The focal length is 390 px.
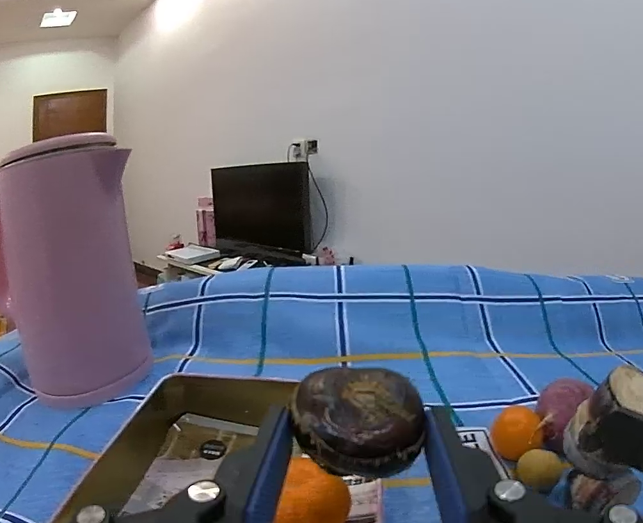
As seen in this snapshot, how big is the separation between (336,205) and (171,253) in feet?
3.655

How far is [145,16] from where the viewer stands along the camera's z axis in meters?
3.000

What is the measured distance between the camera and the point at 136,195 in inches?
135.06

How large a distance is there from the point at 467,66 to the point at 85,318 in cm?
152.6

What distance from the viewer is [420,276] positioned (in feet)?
1.423

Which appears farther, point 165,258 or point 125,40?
point 125,40

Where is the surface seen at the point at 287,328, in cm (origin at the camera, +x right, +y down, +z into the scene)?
(-3.4, 6.6, 38.8)

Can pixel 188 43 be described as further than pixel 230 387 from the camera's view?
Yes

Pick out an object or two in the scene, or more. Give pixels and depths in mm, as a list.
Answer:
- purplish round fruit [561, 399]: 209 mm
- dark wrinkly fruit [357, 422]: 101 mm
- pink kettle [65, 271]: 273 mm
- blue plaid tablecloth [497, 329]: 384 mm
- open tin [75, 495]: 136 mm
- yellowish small fruit [539, 466]: 179 mm

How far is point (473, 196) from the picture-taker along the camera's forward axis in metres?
1.415

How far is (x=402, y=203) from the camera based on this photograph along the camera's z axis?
1.632 m

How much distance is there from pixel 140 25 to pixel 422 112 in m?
3.252

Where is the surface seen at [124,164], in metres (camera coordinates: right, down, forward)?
(-0.174, -0.090, 0.308)

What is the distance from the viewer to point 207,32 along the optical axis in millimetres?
2353

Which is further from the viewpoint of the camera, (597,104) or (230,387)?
(597,104)

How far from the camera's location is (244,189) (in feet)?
6.852

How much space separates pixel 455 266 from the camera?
444mm

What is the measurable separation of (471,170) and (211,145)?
173.7 centimetres
